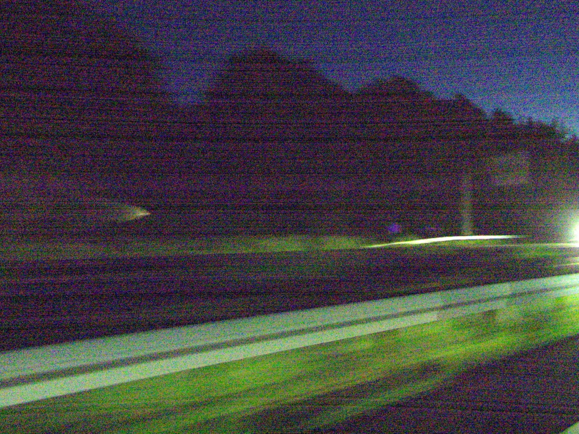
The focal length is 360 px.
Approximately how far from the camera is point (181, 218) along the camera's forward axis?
84.9 feet

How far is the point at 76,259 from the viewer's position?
16937 mm

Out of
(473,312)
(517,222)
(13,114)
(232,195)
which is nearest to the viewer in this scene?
(473,312)

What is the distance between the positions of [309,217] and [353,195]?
5859 millimetres

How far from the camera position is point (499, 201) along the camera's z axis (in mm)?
46874

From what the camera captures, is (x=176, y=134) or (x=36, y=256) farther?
(x=176, y=134)

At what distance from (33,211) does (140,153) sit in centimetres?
699

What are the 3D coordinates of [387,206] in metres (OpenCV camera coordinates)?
(9.93, -1.02, 35.91)

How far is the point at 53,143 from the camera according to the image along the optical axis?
69.0 feet

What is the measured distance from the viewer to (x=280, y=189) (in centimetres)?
3089

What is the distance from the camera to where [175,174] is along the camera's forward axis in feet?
85.5

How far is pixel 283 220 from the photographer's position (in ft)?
100

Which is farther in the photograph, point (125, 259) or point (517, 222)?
point (517, 222)

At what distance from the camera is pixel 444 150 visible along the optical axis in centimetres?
3585

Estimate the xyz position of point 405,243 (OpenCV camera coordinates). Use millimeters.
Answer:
(10088, 2229, 30911)

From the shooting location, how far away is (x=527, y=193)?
4919 centimetres

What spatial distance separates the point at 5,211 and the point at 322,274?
23.9m

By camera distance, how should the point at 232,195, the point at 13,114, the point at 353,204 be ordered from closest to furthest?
1. the point at 13,114
2. the point at 232,195
3. the point at 353,204

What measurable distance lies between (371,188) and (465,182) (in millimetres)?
12451

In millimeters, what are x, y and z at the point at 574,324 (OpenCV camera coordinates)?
(4070, 1479, 5063)

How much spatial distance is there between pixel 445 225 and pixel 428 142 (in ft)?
32.1

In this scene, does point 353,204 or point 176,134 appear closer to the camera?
point 176,134

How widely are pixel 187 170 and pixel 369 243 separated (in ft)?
49.7
